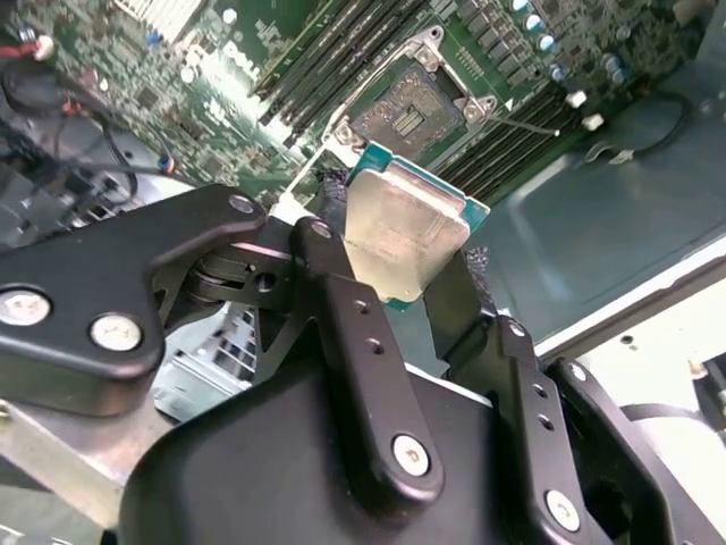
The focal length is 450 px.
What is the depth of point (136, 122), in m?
0.305
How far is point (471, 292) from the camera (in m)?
0.135
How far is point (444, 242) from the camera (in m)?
0.147
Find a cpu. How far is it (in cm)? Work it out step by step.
Pixel: (402, 221)
Endpoints: (346, 200), (447, 261)
Apparent size = √((447 - 346)² + (261 - 200)²) = 118 px
Actual size ≈ 4.0 cm
Depth = focal length × actual size / apparent size = 450 × 4.0 / 118 = 15.3 cm
